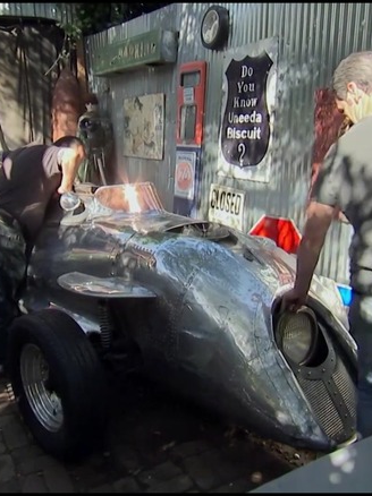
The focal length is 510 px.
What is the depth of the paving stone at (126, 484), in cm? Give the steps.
Endpoints: (113, 488), (143, 489)
True span ~ 14.4 cm
Span in the image = sqrt((143 - 113)**2 + (489 - 488)**2) = 30 px
Depth = focal length * true span / span in the image = 510 * 14.4 / 30 = 244.8 cm
